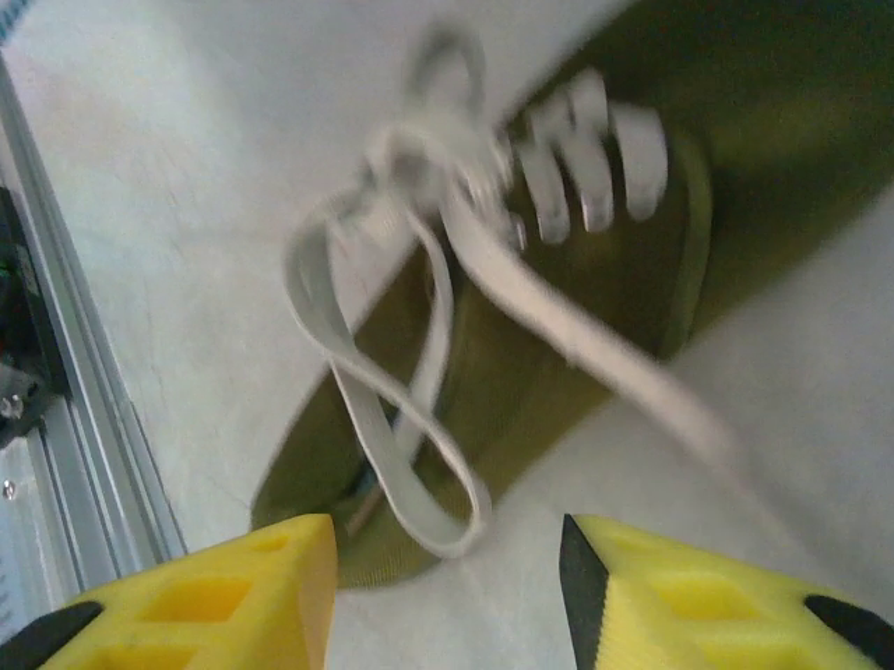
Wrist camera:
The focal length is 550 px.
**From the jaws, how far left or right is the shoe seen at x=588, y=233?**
37 millimeters right.

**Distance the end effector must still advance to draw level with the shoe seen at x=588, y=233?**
74 millimeters.

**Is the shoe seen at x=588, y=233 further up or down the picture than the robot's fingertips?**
Up.

